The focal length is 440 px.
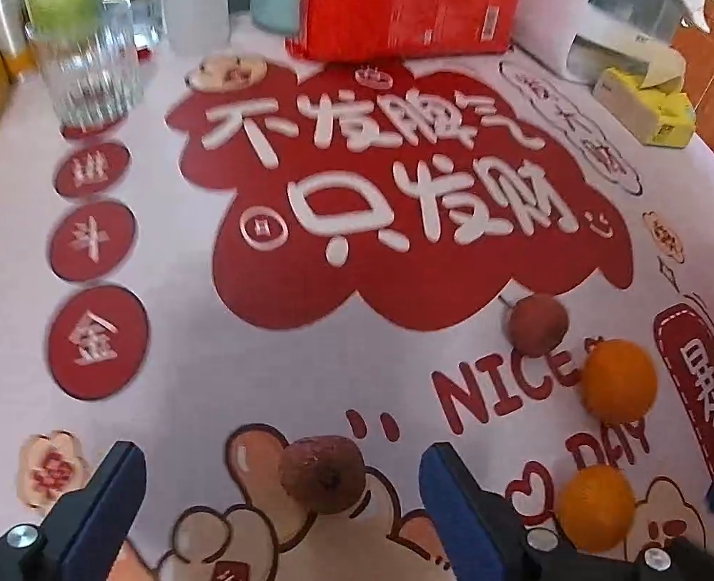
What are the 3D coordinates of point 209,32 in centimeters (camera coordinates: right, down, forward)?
(-12.6, -24.9, 34.9)

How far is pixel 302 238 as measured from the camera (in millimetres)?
235

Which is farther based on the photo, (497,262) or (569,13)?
(569,13)

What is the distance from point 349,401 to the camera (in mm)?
187

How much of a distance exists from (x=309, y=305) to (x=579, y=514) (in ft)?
0.52

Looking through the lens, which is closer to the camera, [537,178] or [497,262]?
[497,262]

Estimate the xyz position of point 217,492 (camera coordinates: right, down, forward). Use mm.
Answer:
(-53, 79, 153)

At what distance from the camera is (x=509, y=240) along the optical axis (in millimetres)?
266

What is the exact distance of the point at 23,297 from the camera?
0.600ft

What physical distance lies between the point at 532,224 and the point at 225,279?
0.666 feet

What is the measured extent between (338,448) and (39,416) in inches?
5.25

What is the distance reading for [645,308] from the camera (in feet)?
0.87

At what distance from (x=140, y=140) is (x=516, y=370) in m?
0.28

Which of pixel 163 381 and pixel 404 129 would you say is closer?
pixel 163 381

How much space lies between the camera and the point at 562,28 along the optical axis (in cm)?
41.3

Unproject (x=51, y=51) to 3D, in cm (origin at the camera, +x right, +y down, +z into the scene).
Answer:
(-20.8, -18.4, 22.8)

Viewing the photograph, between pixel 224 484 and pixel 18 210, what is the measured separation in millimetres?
217

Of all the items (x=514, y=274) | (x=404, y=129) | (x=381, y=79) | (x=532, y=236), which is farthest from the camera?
(x=381, y=79)

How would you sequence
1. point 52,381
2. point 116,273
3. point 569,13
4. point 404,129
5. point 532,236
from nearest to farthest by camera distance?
1. point 52,381
2. point 116,273
3. point 532,236
4. point 404,129
5. point 569,13

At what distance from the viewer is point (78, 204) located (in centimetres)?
22.5

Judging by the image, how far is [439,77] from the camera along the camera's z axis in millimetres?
387

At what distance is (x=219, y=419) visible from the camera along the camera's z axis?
171mm

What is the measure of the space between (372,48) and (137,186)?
0.805ft
